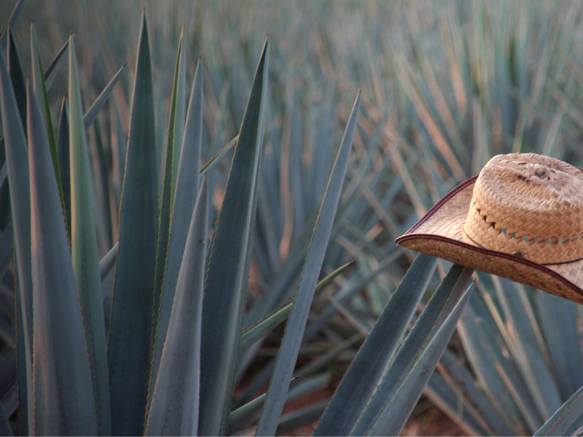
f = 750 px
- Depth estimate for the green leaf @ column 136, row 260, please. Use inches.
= 42.5
